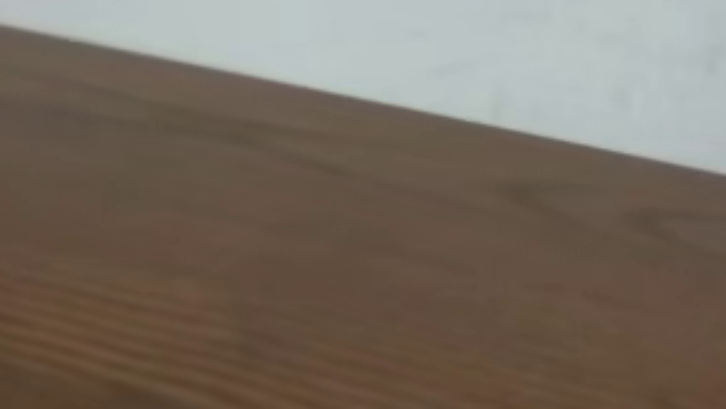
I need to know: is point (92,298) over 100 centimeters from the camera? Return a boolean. False
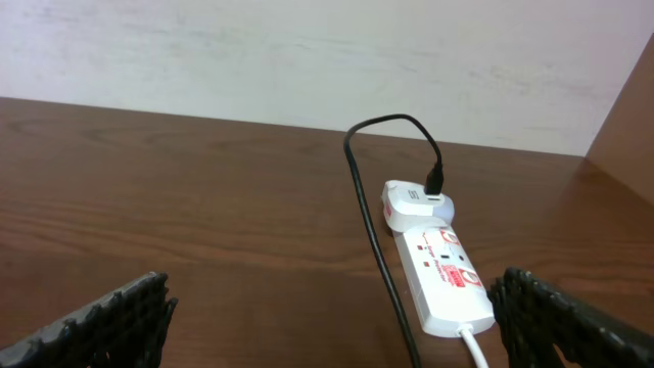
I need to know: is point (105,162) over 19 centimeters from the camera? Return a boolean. True
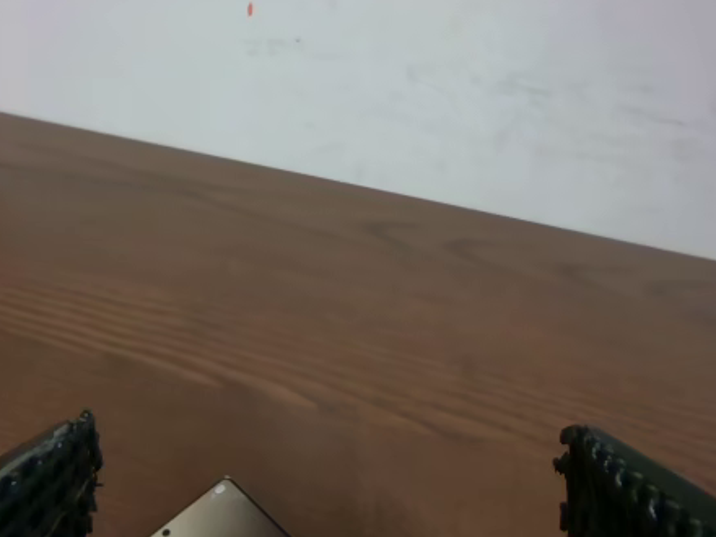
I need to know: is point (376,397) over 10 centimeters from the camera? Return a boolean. True
